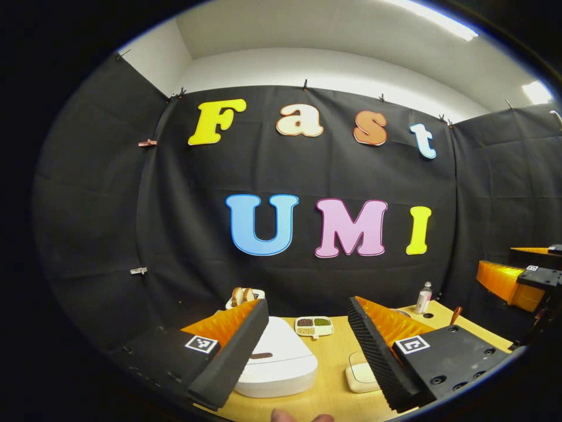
Quick sanity check: the spot at [261, 117] more than 0.51 metres out from the camera? True or false?
Answer:
true
How far is the spot at [321, 106] from me, looking through this camera, in m?
Answer:
0.876 metres
From the camera, how far is the spot at [357, 101], in m?
Answer:
0.861 metres
How far is the spot at [257, 255] from the spot at [261, 117], in m?
Answer:
0.791 metres
Measure how far the spot at [357, 101] and the spot at [321, 106] are from each other. Give it in m.
Answer:
0.238 metres
Camera-to-spot at [200, 274] range, in m?
Answer:
0.838 metres
